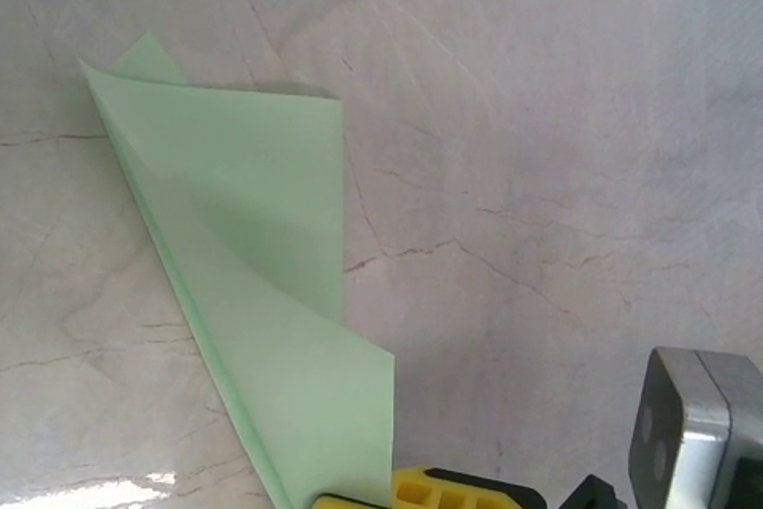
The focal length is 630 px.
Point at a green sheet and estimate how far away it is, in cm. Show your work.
Pixel: (233, 170)
Edges: (210, 89), (387, 503)
Size in the image = sqrt((387 - 210)^2 + (503 - 89)^2) = 450 px
Actual size: about 12.8 cm
Distance = focal length * actual size / size in the image = 630 * 12.8 / 450 = 17.9 cm
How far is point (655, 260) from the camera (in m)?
0.329
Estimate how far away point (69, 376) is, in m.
0.154
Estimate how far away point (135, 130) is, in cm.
15.2
